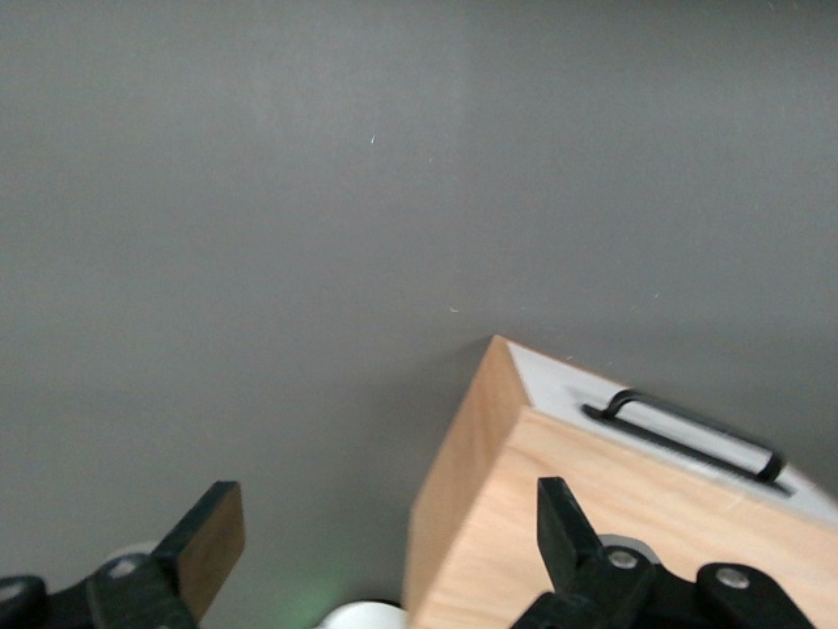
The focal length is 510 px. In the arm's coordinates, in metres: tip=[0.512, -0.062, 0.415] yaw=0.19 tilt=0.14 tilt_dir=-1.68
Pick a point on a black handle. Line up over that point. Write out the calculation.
Black handle: pixel (766, 477)
Spot straight below the gripper: (429, 292)
Error right in the image: about 0.304 m
Error up in the image: about -0.144 m
Image right, in the arm's axes = (cos(yaw), sin(yaw)) = (cos(0.19), sin(0.19)) = (0.982, 0.189)
Image up, in the arm's axes = (-sin(yaw), cos(yaw)) = (-0.189, 0.982)
Move = error right * image right + error up * image up = 0.304 * (0.982, 0.189) + (-0.144) * (-0.189, 0.982) = (0.326, -0.084) m
Goal = tip + move = (0.512, -0.062) + (0.326, -0.084) = (0.838, -0.146) m
Distance to move = sqrt(0.326^2 + (-0.084)^2) = 0.337 m
Lined up before the move (within 0.02 m)? 0.337 >= 0.02, so no
